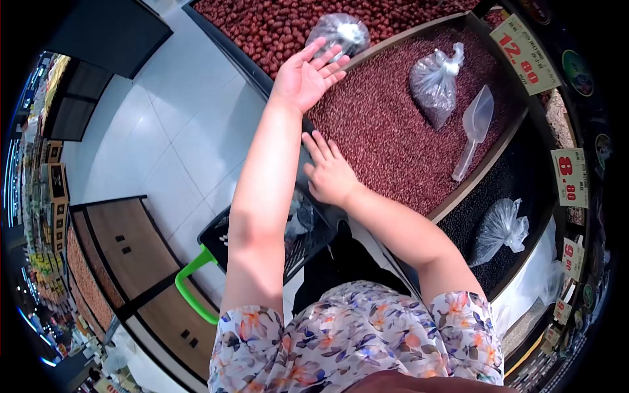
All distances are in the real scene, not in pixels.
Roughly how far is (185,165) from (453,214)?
1736 mm

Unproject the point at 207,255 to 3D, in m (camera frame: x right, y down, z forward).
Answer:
(-0.403, 0.199, 0.686)

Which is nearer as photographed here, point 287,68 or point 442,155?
point 287,68

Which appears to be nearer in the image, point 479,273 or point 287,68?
point 287,68

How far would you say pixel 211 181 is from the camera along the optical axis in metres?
1.35

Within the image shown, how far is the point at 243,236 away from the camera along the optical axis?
0.27 m

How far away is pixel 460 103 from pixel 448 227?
1.115 ft

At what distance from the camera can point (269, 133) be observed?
26.6cm

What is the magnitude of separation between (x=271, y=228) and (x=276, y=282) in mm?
79

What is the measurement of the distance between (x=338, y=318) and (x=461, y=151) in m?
0.48

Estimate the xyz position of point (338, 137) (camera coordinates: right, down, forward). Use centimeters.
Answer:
(6.0, -14.8, 42.4)

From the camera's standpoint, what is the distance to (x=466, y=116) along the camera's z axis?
0.36 m

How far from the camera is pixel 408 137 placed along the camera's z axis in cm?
41.0

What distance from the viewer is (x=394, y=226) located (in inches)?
12.95

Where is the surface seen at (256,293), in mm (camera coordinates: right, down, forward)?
(-69, 111, 225)

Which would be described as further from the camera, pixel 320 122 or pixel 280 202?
pixel 320 122

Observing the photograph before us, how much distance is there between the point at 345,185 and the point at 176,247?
1.66 metres

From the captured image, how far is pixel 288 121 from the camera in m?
0.27

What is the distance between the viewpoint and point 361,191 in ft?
1.25

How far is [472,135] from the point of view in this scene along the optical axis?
1.174ft

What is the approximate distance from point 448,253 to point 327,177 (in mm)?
261
